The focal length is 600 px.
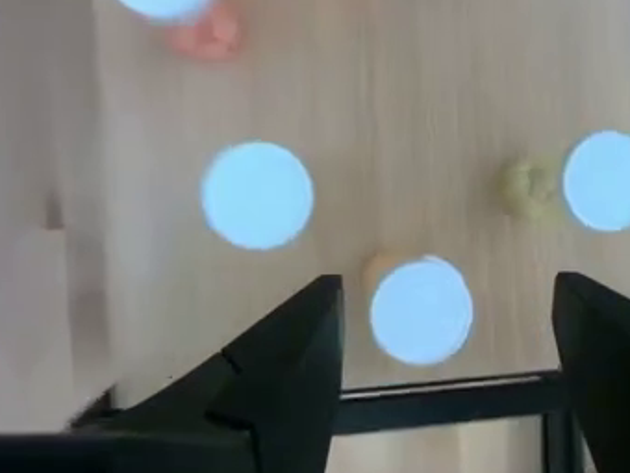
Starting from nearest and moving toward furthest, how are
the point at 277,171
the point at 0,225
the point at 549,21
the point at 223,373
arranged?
the point at 223,373 < the point at 277,171 < the point at 549,21 < the point at 0,225

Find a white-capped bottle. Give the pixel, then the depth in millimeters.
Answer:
(423, 314), 153 millimeters

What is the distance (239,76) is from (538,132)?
4.25 inches

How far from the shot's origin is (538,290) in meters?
0.213

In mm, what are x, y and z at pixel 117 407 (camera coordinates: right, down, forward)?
(-64, 57, 215)

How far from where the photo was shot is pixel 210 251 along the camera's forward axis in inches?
8.35

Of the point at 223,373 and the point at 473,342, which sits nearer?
the point at 223,373

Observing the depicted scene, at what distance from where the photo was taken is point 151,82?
20.9 centimetres

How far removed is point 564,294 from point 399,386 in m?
0.130

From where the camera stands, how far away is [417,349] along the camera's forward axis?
0.502 ft

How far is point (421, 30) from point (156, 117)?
9.6 cm

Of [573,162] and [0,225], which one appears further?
[0,225]

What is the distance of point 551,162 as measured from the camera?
203mm

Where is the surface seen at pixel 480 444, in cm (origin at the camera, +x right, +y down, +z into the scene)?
(10.2, 12.7, 36.5)

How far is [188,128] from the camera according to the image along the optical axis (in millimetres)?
210

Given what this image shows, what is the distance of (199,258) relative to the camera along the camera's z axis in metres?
0.212

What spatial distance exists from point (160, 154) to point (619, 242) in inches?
6.60

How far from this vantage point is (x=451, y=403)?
0.182 meters
